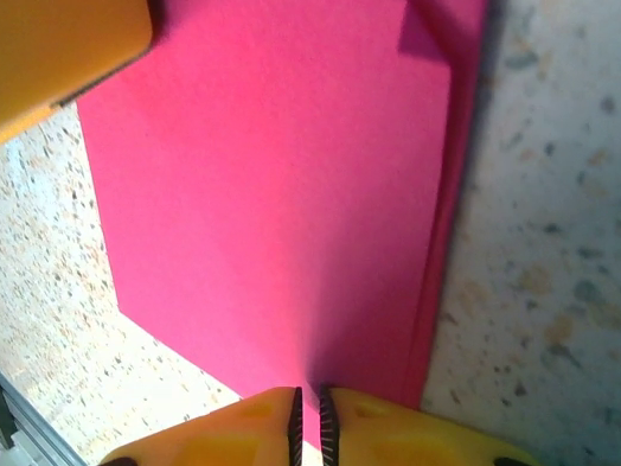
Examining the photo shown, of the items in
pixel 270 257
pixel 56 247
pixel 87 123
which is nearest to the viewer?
pixel 270 257

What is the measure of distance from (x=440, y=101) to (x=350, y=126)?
0.013 metres

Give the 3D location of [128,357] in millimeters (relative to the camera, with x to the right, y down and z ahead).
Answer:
(-60, 41, 151)

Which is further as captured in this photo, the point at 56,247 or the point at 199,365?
the point at 56,247

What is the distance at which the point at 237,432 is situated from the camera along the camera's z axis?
0.070 metres

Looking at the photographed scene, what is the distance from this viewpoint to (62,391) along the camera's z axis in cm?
22.2

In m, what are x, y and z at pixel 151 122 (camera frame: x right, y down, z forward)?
(-0.032, -0.022, 0.094)

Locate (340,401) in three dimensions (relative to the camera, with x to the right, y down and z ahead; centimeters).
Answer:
(0.5, 2.9, 8.0)

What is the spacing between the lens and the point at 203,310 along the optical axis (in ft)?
0.358

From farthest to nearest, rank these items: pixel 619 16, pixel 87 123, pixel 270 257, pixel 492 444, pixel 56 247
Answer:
pixel 56 247 → pixel 87 123 → pixel 270 257 → pixel 492 444 → pixel 619 16

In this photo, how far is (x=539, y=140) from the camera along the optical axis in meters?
0.052

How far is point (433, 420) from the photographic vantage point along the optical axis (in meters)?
0.074

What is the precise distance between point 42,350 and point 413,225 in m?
0.214

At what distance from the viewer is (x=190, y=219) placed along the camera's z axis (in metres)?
0.098

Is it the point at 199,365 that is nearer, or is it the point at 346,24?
the point at 346,24

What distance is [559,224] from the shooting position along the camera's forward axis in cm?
5.4

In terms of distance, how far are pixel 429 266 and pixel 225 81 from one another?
4.4 cm

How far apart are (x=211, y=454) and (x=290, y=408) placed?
0.015 meters

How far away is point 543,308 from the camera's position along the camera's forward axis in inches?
2.31

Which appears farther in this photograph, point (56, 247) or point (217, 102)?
point (56, 247)

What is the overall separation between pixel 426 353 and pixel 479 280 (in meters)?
0.017

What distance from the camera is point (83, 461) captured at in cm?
25.2

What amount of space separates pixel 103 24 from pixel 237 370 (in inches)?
3.06
